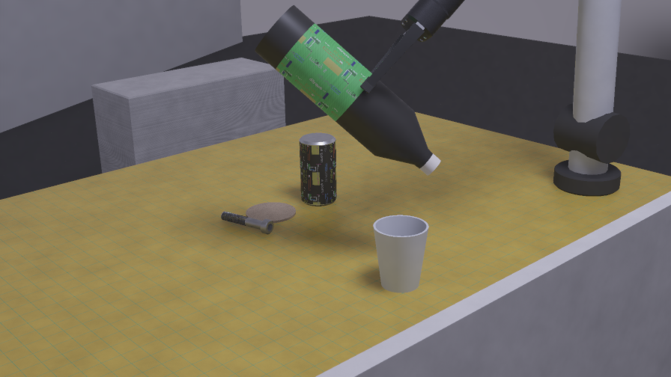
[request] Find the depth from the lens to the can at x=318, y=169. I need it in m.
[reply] 1.44 metres
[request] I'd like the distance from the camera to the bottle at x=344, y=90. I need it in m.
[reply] 1.14 metres
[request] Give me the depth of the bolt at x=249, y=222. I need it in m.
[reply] 1.36 metres
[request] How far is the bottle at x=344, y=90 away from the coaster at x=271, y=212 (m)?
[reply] 0.37 metres
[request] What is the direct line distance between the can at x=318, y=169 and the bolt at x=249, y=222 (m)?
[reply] 0.16 metres
